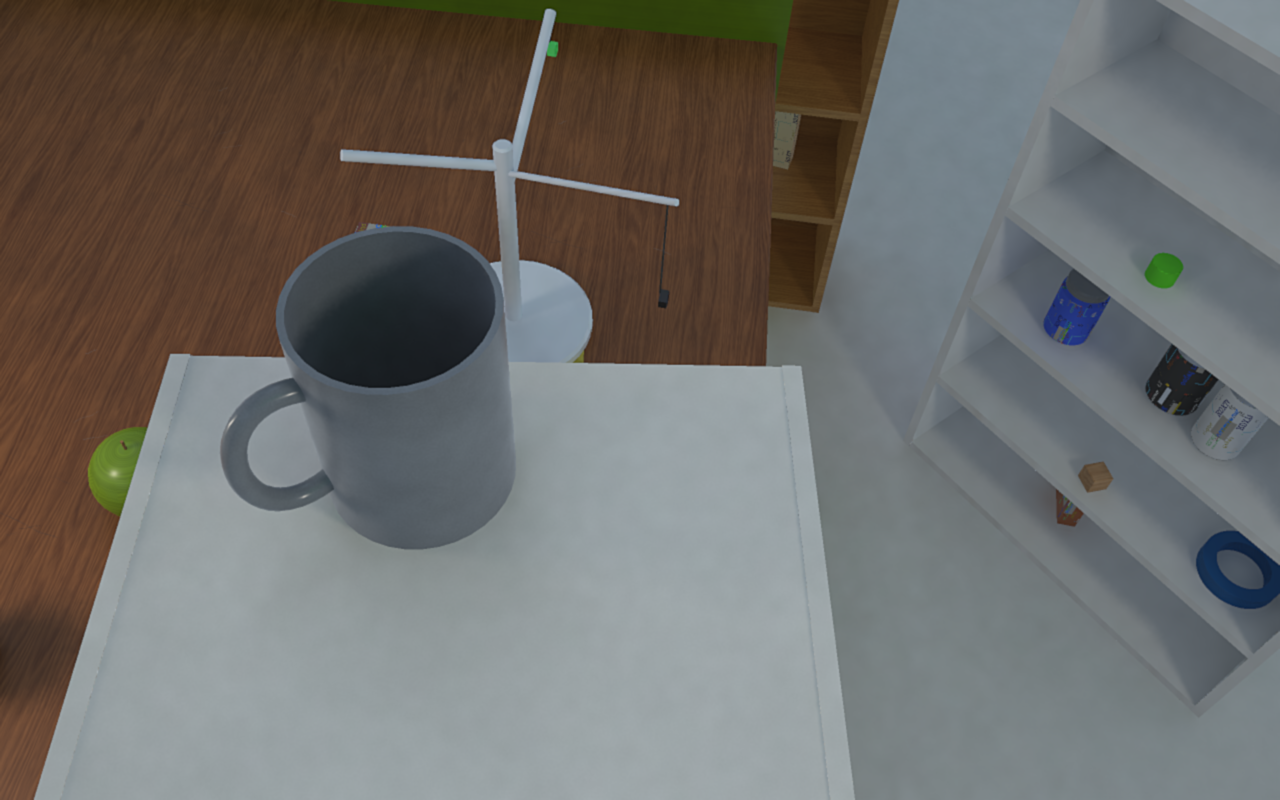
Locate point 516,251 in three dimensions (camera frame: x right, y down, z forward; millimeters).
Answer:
(-111, -133, 1016)

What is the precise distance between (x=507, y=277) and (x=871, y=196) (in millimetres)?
1491

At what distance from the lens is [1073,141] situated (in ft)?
4.98

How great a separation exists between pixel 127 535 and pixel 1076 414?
5.211ft

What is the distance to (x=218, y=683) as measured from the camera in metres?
0.45

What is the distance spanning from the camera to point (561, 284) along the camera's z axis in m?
1.12

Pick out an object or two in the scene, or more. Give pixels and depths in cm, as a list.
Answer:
- mug (394, 438): 42.4 cm

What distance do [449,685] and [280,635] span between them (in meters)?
0.07

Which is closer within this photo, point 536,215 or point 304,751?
point 304,751

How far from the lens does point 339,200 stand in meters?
1.20

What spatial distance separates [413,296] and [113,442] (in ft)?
1.82

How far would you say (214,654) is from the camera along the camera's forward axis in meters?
0.46

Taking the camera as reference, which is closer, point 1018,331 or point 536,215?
point 536,215

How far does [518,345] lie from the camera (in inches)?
42.08

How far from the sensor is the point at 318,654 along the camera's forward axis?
46.0 cm

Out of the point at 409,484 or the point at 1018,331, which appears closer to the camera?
the point at 409,484

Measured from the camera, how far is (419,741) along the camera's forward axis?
0.44m

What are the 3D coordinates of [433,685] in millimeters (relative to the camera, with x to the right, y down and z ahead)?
(-83, 114, 454)
